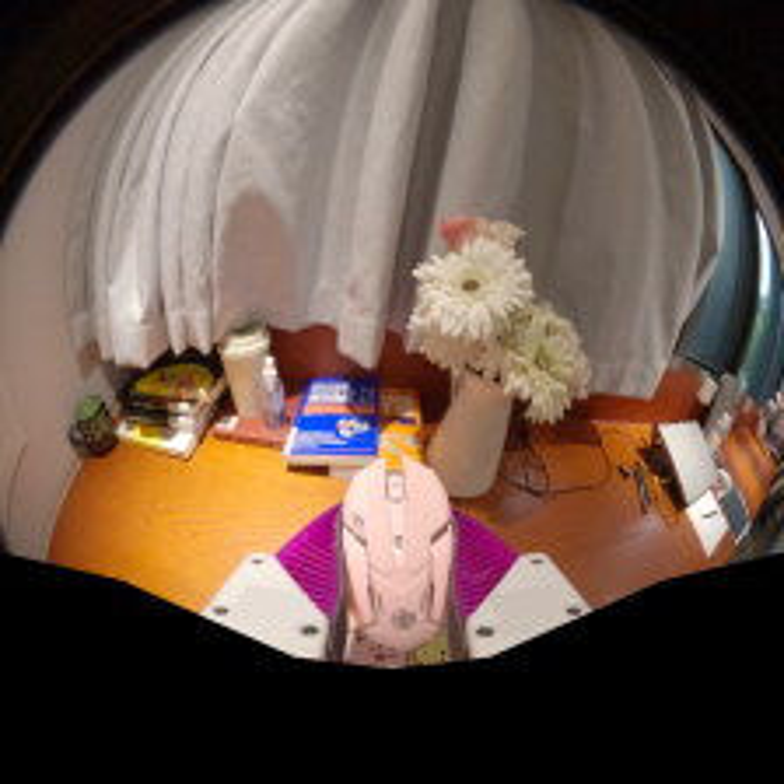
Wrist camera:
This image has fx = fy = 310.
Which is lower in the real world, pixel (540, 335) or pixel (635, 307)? Pixel (540, 335).
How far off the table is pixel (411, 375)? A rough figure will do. 72 mm.
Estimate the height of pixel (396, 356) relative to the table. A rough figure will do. 109 mm.
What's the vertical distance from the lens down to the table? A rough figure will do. 393 mm.
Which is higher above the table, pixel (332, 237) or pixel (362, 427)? Pixel (332, 237).
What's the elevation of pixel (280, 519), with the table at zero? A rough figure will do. 0 mm.
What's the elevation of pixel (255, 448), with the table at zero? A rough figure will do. 0 mm.
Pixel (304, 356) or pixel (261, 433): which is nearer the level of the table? Pixel (261, 433).
